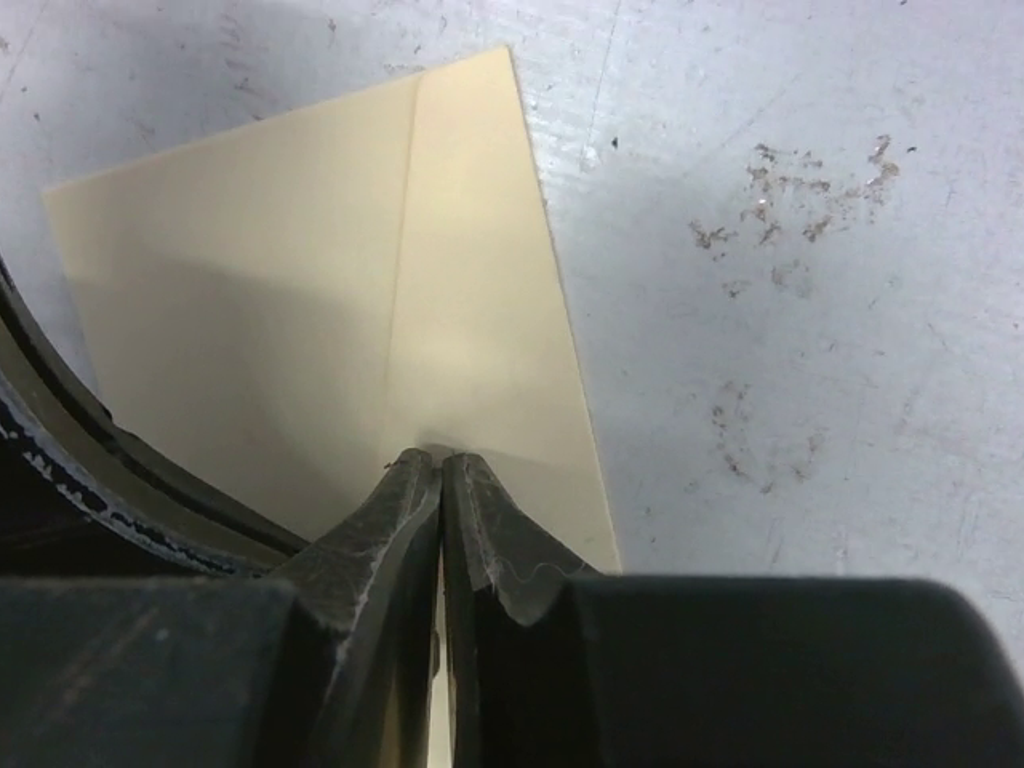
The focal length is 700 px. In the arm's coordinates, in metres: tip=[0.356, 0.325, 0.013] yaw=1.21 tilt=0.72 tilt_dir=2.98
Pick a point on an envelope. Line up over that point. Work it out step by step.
Envelope: at (311, 264)
Spot straight below the gripper: (440, 467)
Gap right in the image: about -0.029 m
Gap up in the image: about 0.043 m
Image right, in the arm's axes = (cos(yaw), sin(yaw)) = (cos(1.21), sin(1.21)) = (0.353, 0.936)
Image up, in the arm's axes = (-sin(yaw), cos(yaw)) = (-0.936, 0.353)
Move = gap right * image right + gap up * image up = -0.029 * (0.353, 0.936) + 0.043 * (-0.936, 0.353) = (-0.050, -0.012) m
Goal = tip + move = (0.356, 0.325) + (-0.050, -0.012) = (0.306, 0.313) m
Length of the move = sqrt((-0.050)^2 + (-0.012)^2) = 0.051 m
Lined up to begin with (within 0.02 m)? 0.051 >= 0.02, so no
